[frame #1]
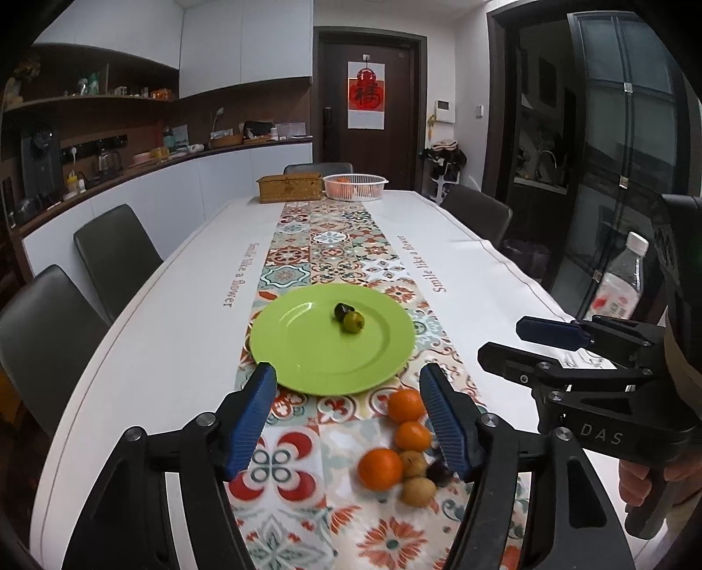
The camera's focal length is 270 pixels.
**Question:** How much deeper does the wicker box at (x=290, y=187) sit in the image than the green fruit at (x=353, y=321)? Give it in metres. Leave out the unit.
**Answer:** 0.626

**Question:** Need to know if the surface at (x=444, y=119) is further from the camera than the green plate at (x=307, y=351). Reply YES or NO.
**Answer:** YES.

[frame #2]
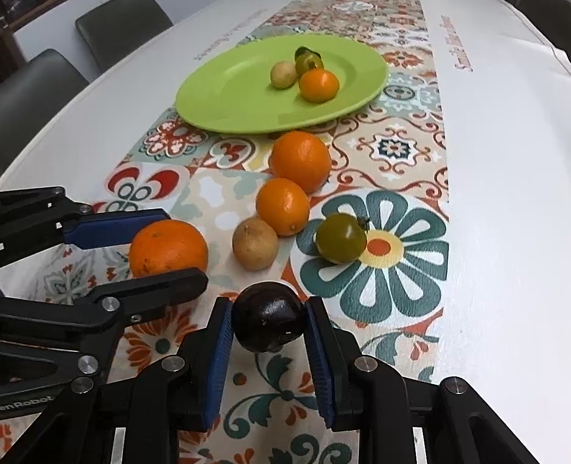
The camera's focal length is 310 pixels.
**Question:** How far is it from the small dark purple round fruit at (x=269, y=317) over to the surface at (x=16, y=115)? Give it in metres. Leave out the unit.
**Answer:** 0.934

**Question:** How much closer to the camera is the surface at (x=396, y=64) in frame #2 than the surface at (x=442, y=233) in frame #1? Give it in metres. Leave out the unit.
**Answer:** 0.432

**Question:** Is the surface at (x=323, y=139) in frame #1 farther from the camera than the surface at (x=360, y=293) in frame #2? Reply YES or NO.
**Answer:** YES.

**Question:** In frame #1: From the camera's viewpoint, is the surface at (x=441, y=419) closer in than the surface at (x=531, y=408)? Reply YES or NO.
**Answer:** YES.

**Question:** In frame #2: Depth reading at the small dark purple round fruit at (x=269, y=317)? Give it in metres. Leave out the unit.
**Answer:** 0.108

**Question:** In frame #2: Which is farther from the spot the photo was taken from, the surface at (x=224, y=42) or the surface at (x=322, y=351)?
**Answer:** surface at (x=224, y=42)

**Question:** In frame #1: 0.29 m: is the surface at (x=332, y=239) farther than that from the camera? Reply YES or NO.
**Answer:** YES.

